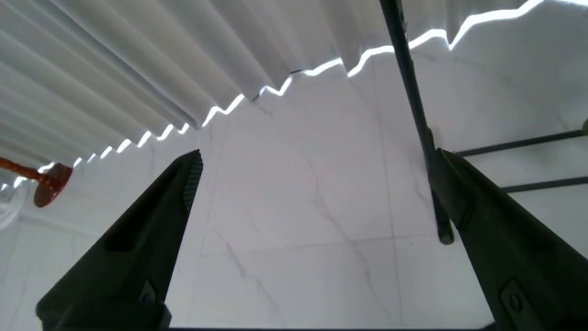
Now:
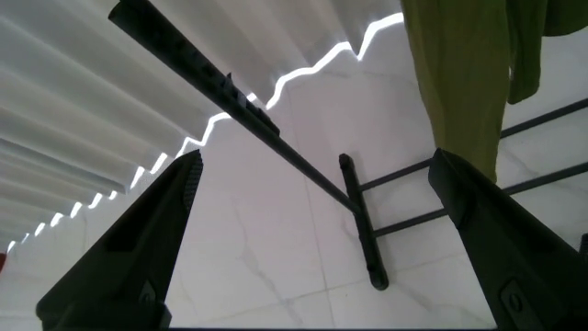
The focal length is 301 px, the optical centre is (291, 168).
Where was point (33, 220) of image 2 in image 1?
[104, 142]
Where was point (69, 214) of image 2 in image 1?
[137, 143]
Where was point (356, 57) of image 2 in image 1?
[448, 45]
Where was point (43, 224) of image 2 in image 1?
[111, 148]
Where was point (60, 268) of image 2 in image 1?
[125, 187]
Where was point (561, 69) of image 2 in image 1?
out of view
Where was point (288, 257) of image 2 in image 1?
[358, 207]
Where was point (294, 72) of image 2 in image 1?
[381, 48]
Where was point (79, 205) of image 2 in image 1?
[148, 135]
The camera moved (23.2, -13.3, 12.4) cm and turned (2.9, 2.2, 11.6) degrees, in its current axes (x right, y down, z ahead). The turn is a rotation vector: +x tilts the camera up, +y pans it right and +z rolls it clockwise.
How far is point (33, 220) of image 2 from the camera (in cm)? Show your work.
Same point in image 1: (104, 142)
Lens distortion: small
With the camera's turn undone = (104, 142) rotated by (-2.9, -2.2, -11.6) degrees = (88, 197)
Parallax in x = 88 - 33 = 55 px
Pixels from centre = 88 - 291 = -203 px
Depth = (focal length × move right - pixels from centre × move ahead) / parallax = (301 × 23.2 - (-203) × 12.4) / 55 = (6983.2 - (-2517.2)) / 55 = 9500.4 / 55 = 172.7 cm
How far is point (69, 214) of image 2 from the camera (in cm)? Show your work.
Same point in image 1: (137, 143)
Lens distortion: small
With the camera's turn undone = (137, 143) rotated by (-2.9, -2.2, -11.6) degrees = (122, 191)
Parallax in x = 122 - 69 = 53 px
Pixels from centre = 122 - 291 = -169 px
Depth = (focal length × move right - pixels from centre × move ahead) / parallax = (301 × 23.2 - (-169) × 12.4) / 53 = (6983.2 - (-2095.6)) / 53 = 9078.8 / 53 = 171.3 cm
